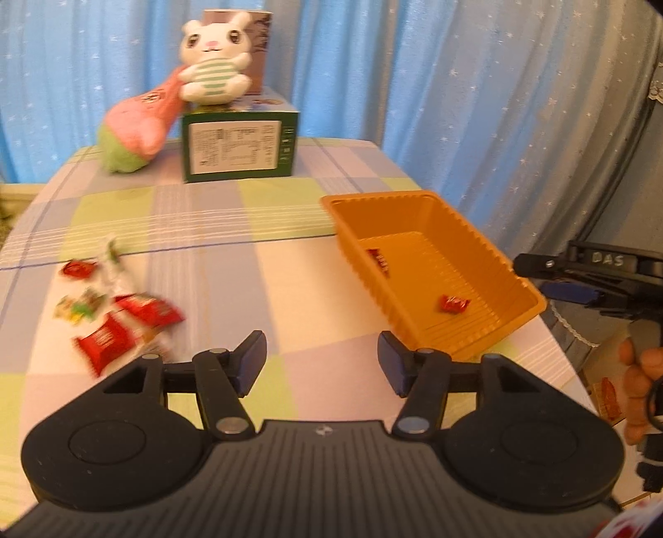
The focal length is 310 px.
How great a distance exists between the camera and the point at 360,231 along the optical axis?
0.452 meters

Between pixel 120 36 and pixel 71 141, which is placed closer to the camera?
pixel 120 36

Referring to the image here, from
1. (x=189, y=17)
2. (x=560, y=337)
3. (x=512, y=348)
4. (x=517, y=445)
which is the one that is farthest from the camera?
(x=560, y=337)

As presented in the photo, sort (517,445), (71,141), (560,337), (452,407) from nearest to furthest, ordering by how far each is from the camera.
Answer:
(517,445) → (452,407) → (71,141) → (560,337)

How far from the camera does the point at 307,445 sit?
0.054m

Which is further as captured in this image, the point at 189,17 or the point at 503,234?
the point at 503,234

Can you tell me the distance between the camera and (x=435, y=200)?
1.563 ft

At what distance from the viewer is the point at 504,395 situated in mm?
65

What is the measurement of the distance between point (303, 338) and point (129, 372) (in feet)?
0.822

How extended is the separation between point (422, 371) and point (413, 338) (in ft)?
0.689

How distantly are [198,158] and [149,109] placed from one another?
0.169 m

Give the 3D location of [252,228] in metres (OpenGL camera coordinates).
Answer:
(-0.102, 0.047, -0.436)

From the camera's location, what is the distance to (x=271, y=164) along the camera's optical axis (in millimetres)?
536

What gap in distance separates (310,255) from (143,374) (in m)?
0.342

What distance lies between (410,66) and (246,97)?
47.9cm

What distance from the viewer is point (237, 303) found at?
0.336m

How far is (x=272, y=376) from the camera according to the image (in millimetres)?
280

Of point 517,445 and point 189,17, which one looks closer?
point 517,445

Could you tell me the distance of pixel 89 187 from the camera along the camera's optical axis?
1.461 feet

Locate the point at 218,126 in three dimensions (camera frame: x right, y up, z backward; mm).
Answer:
(-172, 222, -456)

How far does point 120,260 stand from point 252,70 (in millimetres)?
438

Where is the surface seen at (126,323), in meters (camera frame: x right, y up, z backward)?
(-0.205, -0.064, -0.271)

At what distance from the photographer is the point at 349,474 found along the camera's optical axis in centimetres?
4.6
